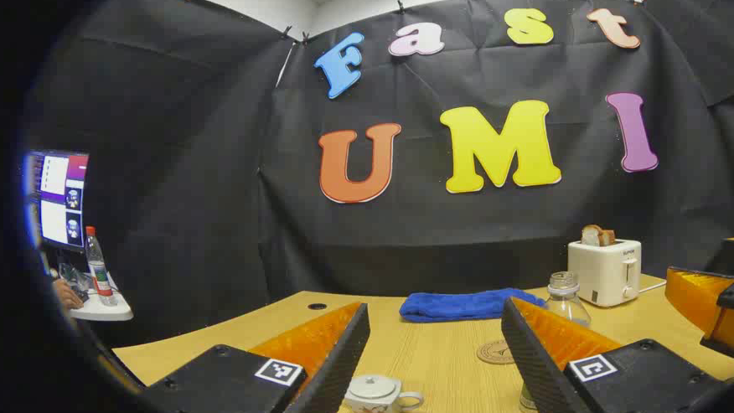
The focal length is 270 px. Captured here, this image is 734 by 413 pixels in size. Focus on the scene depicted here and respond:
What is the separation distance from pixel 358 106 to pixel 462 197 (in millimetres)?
551

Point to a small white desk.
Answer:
(102, 310)

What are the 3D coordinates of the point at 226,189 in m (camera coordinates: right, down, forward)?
(-0.542, -0.061, 0.912)

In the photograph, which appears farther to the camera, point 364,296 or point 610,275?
point 364,296

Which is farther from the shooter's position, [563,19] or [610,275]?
[563,19]

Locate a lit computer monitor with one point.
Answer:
(62, 198)

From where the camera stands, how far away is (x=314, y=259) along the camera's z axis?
3.044ft

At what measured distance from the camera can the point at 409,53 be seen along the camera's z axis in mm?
869

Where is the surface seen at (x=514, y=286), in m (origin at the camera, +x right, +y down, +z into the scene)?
(0.400, 0.266, 0.635)

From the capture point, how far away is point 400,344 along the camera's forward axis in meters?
0.447

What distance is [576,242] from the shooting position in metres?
0.509

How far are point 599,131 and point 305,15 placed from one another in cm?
180.3

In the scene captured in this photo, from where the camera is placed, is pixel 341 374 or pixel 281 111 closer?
pixel 341 374

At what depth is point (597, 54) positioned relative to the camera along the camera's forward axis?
487mm

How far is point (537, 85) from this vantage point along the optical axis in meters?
0.631

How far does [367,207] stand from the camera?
33.58 inches

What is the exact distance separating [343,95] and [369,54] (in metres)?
0.242

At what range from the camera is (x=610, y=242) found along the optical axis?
39.3cm

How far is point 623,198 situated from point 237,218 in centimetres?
128.9
